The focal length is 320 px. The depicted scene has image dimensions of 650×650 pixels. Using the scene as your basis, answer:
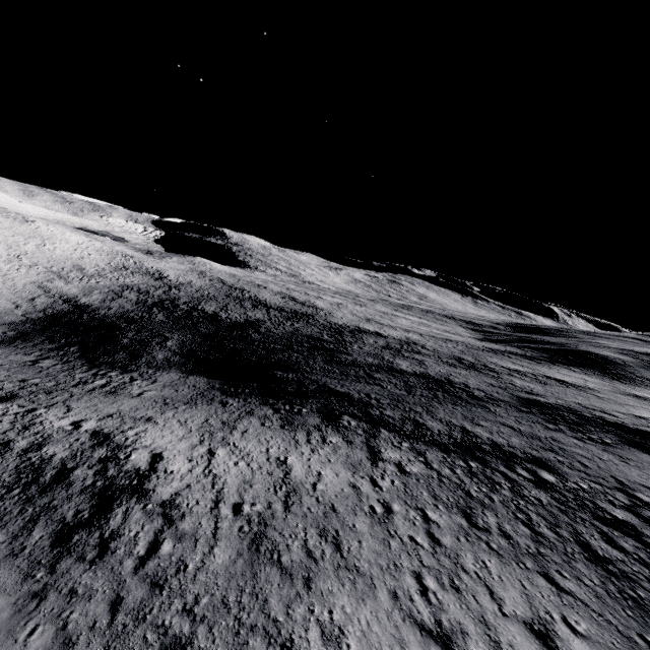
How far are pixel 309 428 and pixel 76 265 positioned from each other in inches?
3246

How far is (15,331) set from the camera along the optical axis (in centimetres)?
4812

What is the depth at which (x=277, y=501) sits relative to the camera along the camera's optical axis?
14.3 m

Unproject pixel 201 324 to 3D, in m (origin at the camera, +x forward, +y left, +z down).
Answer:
(61.19, 23.23, -0.10)

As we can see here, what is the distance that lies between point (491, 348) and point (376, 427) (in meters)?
58.1

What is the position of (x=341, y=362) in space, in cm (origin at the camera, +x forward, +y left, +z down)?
(4466, -230, 509)

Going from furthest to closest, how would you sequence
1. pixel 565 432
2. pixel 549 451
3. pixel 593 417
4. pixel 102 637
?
pixel 593 417 → pixel 565 432 → pixel 549 451 → pixel 102 637

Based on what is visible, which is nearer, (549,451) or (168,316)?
(549,451)

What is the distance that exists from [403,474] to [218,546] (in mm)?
10368

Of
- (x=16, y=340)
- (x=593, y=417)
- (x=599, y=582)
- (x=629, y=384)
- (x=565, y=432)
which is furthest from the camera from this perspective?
(x=629, y=384)

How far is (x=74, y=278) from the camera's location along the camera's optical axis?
234 ft

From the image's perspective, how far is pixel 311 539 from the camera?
39.8 ft

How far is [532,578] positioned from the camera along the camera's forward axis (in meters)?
11.6

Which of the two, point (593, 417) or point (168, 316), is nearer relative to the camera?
point (593, 417)

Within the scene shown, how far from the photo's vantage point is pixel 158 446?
61.5 ft

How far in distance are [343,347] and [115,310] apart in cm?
4480

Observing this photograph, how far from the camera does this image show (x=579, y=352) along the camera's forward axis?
240ft

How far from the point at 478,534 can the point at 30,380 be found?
126ft

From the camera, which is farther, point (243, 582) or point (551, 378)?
point (551, 378)

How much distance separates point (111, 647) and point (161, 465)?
936cm

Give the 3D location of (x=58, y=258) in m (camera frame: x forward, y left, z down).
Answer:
(77.00, 63.16, -15.76)

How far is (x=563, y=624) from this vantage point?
996 centimetres

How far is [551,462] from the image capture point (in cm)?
2120
